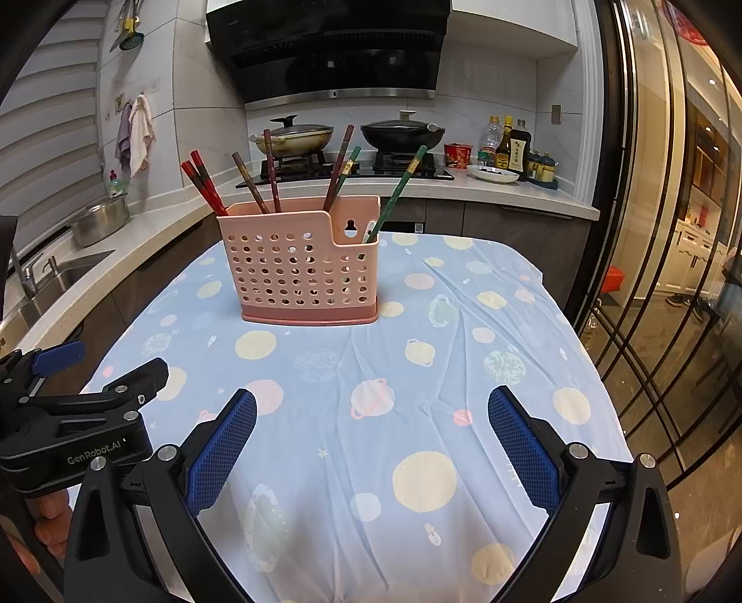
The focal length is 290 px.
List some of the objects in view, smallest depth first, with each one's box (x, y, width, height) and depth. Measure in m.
chopstick: [181, 160, 47, 56], 0.231 m
chopstick: [191, 150, 35, 65], 0.247 m
pink plastic basket: [218, 196, 162, 130], 0.311 m
black wok: [361, 110, 84, 44], 0.854 m
white plate: [467, 165, 52, 18], 0.857 m
stainless steel pot: [249, 115, 85, 43], 0.868 m
dark sauce bottle: [509, 119, 22, 62], 0.888 m
black gas stove: [236, 151, 218, 37], 1.014 m
clear plastic bottle: [477, 115, 27, 52], 1.068 m

